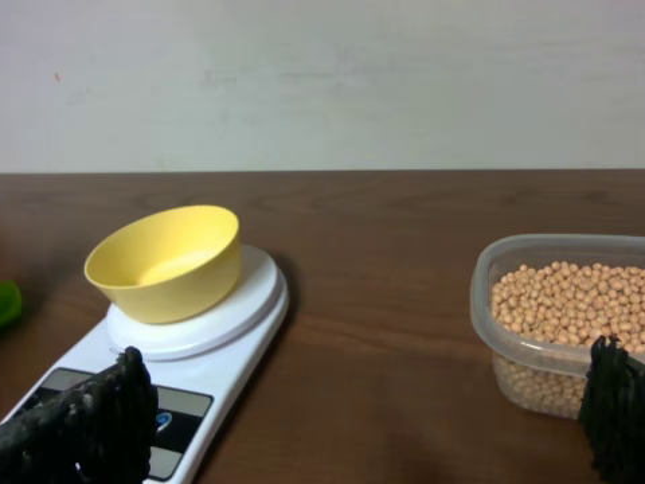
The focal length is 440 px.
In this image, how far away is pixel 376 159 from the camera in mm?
611

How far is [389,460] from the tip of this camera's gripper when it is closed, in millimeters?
187

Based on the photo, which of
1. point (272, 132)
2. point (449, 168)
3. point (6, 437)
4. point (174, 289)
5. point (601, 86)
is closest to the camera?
point (6, 437)

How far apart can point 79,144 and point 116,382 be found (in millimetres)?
813

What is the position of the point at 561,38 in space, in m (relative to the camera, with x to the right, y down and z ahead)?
(0.264, -0.226, 0.457)

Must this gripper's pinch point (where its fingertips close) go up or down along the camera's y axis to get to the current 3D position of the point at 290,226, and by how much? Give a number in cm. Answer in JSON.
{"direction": "up", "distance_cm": 5.3}

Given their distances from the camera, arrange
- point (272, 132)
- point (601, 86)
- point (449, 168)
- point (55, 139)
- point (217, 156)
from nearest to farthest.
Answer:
point (601, 86) < point (449, 168) < point (272, 132) < point (217, 156) < point (55, 139)

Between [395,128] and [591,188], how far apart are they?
25.2cm

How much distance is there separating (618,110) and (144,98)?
2.147 feet

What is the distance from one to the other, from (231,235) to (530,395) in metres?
0.244

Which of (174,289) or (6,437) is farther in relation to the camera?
(174,289)

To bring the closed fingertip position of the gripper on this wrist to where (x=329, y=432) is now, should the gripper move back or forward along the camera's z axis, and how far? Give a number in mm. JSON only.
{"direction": "forward", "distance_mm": 183}

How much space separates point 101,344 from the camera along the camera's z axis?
35.6 centimetres

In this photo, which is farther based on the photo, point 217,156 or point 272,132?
point 217,156

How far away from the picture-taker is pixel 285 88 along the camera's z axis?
1.970 ft

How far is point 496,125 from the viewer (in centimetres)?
53.0

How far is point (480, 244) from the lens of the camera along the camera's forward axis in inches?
16.54

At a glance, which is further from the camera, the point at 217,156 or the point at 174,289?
the point at 217,156

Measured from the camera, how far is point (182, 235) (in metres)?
0.398

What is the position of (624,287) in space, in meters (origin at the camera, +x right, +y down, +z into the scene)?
(0.193, 0.029, 0.261)

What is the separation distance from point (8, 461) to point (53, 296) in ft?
1.586

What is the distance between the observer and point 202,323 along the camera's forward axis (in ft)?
1.074

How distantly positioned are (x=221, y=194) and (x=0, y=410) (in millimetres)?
367

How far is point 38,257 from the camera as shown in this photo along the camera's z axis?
0.576 m

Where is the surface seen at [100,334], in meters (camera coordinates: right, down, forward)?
(-0.177, 0.074, 0.366)

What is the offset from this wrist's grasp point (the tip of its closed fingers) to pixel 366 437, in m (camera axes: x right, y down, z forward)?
(0.019, 0.087, 0.174)

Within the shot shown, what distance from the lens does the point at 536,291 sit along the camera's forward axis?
270 millimetres
